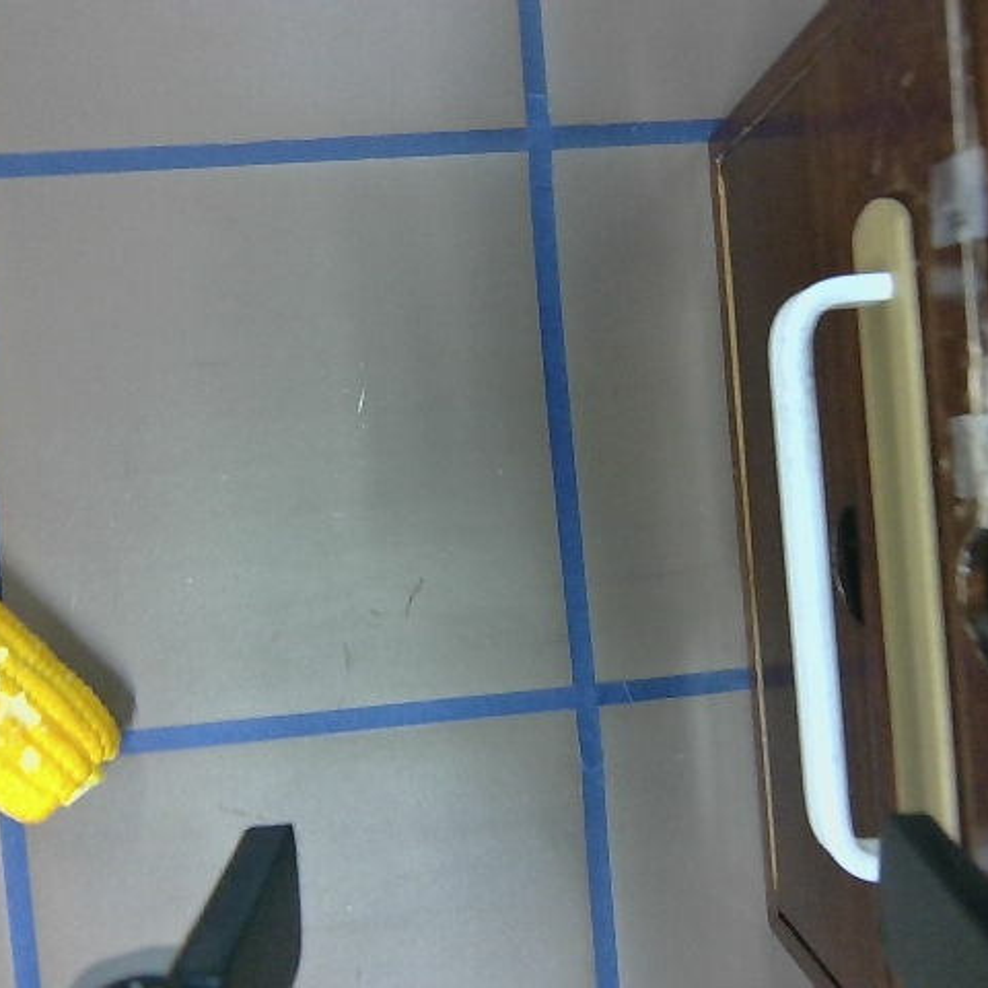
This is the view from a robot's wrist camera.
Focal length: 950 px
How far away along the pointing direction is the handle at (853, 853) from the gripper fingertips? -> That'd be 9.8 cm.
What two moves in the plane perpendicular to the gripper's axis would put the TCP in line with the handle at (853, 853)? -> It's 8.2 cm to the right and 5.2 cm down in the gripper's frame.
